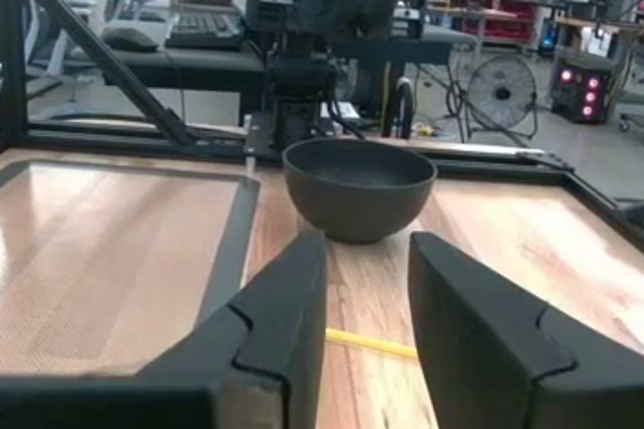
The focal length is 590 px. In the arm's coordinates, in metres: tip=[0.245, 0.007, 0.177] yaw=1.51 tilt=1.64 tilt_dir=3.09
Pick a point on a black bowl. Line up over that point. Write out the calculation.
Black bowl: pixel (366, 208)
Going straight down, the gripper lands: below the image
Gap right in the image ≈ 0.050 m
Gap up in the image ≈ 0.390 m
Image right, in the arm's axes = (cos(yaw), sin(yaw)) = (cos(1.51), sin(1.51)) = (0.061, 0.998)
Image up, in the arm's axes = (-sin(yaw), cos(yaw)) = (-0.998, 0.061)
Move = gap right × image right + gap up × image up = 0.050 × (0.061, 0.998) + 0.390 × (-0.998, 0.061) = (-0.386, 0.074) m
Target = tip + move = (0.245, 0.007) + (-0.386, 0.074) = (-0.141, 0.081) m
Distance to move = √((-0.386)² + 0.074²) = 0.393 m
Lined up to begin with (within 0.02 m)? 0.393 ≥ 0.02, so no
